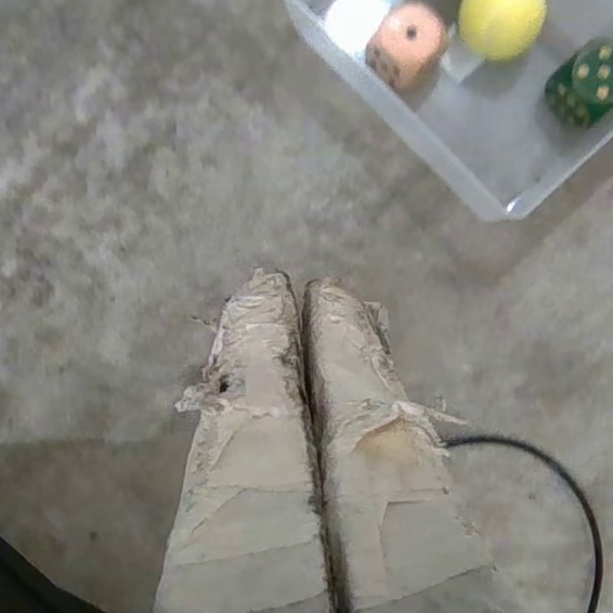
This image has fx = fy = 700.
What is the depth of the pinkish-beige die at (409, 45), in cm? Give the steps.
Actual size ≈ 5.5 cm
Edges: (382, 21), (434, 68)
Size in pixels = √((434 - 382)² + (68 - 21)²) = 70 px
Depth = focal length × actual size / size in pixels = 700 × 5.5 / 70 = 55.0 cm
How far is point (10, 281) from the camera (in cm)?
62.2
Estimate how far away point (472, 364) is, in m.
0.585
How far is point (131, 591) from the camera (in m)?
0.605
